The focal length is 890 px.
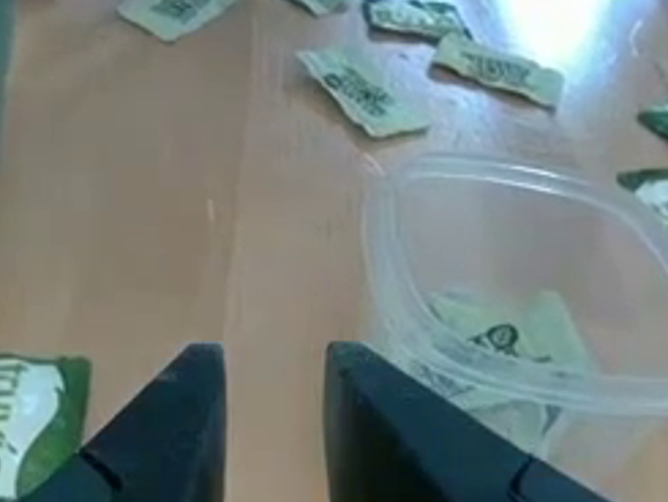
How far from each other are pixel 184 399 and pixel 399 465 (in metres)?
0.02

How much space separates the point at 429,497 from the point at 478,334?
22.2 centimetres

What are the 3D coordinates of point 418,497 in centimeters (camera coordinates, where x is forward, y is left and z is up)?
(7.4, -0.6, -2.0)

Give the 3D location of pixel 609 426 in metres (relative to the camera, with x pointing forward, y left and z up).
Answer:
(0.267, -0.075, -0.049)

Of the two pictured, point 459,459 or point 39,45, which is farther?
point 39,45

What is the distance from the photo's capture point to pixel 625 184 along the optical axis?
389mm

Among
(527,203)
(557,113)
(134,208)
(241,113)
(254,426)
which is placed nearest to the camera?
(254,426)

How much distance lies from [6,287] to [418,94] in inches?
8.58

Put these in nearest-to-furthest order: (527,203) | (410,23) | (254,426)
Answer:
(254,426) → (527,203) → (410,23)

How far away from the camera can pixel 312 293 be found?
0.29m

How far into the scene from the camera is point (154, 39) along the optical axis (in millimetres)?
387

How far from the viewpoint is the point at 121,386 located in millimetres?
243

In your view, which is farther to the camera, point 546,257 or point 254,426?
point 546,257

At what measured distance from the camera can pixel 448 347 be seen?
221mm

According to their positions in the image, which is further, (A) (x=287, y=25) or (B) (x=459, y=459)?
(A) (x=287, y=25)

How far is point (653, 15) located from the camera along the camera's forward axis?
54.3 cm

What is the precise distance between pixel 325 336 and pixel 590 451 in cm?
8.1

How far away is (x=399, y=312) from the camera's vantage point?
0.741 ft

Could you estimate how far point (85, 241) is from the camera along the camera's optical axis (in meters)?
0.28

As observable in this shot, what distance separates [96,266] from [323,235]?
8.3cm

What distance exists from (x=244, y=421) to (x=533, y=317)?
0.356 feet

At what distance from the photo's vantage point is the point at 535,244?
0.29 metres

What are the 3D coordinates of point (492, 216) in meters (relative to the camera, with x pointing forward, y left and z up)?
(0.283, -0.046, 0.011)
